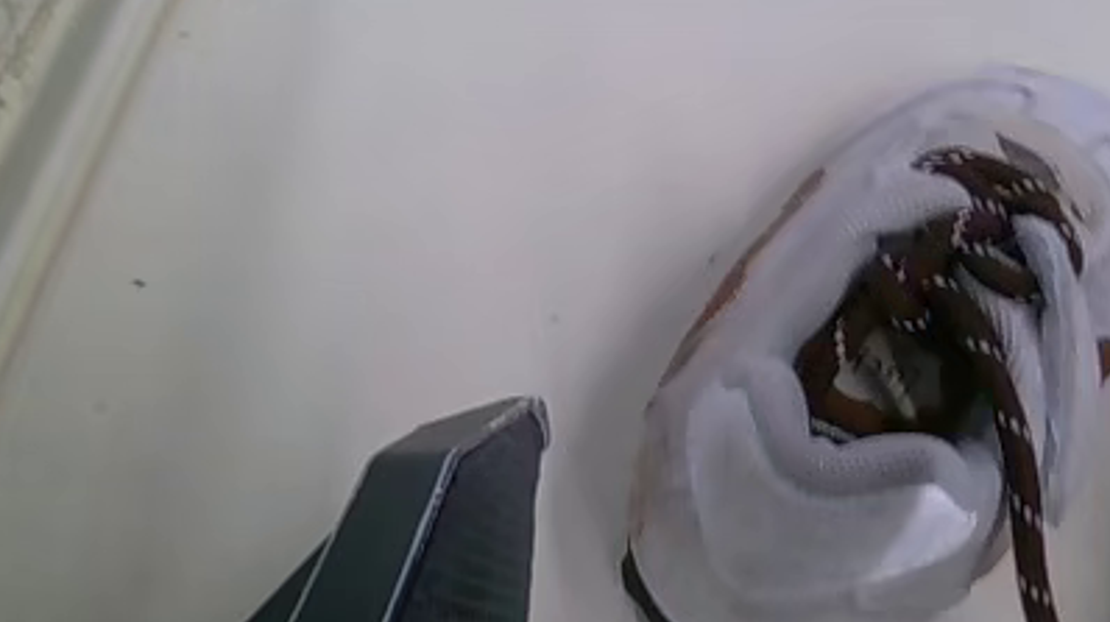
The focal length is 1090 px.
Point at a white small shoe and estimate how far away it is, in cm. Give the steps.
Location: (874, 414)
Edge pixels: (648, 416), (1097, 416)
Apparent size = 1097 - 648 = 449 px
Real size: about 6.9 cm
Distance = focal length * real size / apparent size = 1090 * 6.9 / 449 = 16.8 cm
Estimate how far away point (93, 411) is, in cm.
18.3
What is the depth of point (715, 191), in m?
0.238
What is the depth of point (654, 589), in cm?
15.7
